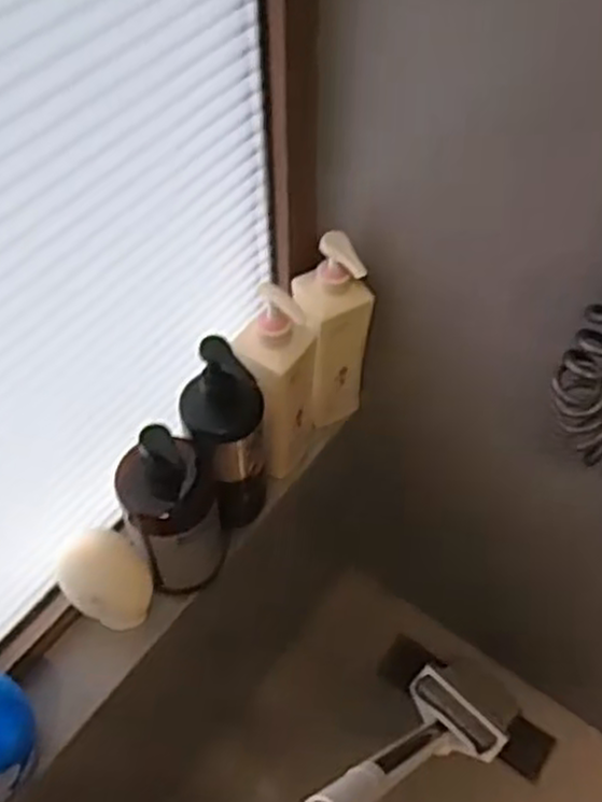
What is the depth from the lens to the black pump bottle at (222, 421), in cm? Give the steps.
Edges: (199, 346), (264, 506)
Real size across the line of sight ≈ 17.3 cm
Size in pixels = sqrt((264 - 199)^2 + (506 - 346)^2) = 173 px
Focal length ≈ 820 px
Distance = focal length * real size / size in pixels = 820 * 17.3 / 173 = 82.0 cm
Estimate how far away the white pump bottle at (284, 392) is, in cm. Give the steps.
Edges: (259, 287), (306, 452)
Real size across the line of sight ≈ 18.5 cm
Size in pixels = sqrt((306 - 259)^2 + (452 - 287)^2) = 172 px
Distance = focal length * real size / size in pixels = 820 * 18.5 / 172 = 88.2 cm
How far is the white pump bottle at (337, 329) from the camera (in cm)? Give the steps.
Edges: (323, 234), (353, 414)
Real size across the line of sight ≈ 20.5 cm
Size in pixels = sqrt((353 - 323)^2 + (414 - 234)^2) = 182 px
Distance = focal length * real size / size in pixels = 820 * 20.5 / 182 = 92.4 cm
